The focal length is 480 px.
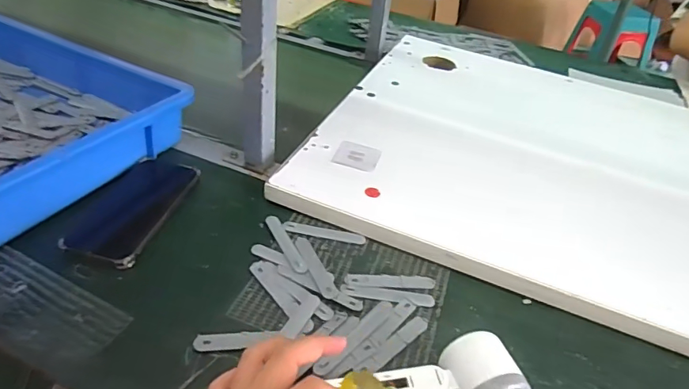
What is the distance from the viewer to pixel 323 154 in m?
0.636

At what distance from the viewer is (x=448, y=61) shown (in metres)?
0.918

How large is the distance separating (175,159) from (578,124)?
700mm

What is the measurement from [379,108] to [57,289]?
511 mm

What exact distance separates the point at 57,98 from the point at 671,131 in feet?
3.362

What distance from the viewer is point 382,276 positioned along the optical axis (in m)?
0.520

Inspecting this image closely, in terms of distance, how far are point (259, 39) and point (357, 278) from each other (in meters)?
0.280

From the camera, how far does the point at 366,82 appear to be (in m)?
0.810

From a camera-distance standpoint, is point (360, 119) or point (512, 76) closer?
point (360, 119)

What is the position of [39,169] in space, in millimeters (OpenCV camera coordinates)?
(-305, -27, 483)

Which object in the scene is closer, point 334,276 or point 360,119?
point 334,276

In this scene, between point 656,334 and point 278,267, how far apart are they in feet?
1.249

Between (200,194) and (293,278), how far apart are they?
0.568ft

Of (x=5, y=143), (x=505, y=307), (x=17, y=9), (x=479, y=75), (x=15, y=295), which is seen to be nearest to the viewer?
(x=15, y=295)

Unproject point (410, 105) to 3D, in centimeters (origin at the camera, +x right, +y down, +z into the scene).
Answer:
(11.3, -15.4, 81.6)

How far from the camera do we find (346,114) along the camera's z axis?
2.416 feet

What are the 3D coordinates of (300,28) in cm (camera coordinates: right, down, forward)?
(-9.7, -37.4, 105.3)

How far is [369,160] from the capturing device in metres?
0.638

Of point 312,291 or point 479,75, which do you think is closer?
point 312,291

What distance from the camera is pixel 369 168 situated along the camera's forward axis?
62.7 centimetres

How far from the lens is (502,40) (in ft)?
3.669

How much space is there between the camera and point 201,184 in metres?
0.600

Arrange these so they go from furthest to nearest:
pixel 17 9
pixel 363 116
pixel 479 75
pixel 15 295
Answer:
pixel 17 9, pixel 479 75, pixel 363 116, pixel 15 295
